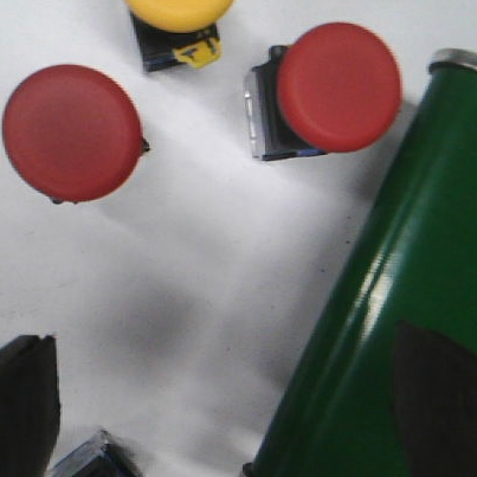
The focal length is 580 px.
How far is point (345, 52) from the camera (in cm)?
17.3
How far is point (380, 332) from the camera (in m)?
0.186
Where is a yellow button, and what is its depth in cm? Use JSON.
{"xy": [174, 5], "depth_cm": 16.7}
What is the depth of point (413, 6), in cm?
25.1
